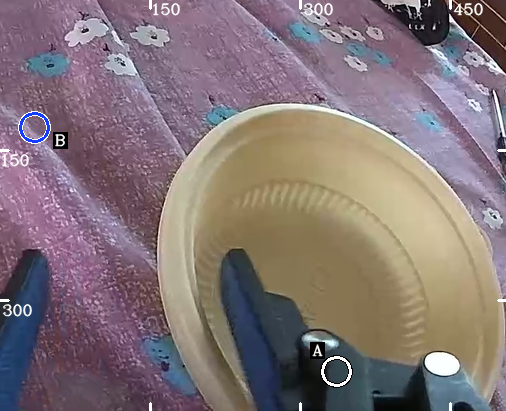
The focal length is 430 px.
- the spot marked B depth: 17 cm
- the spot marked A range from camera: 8 cm
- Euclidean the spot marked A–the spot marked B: 16 cm
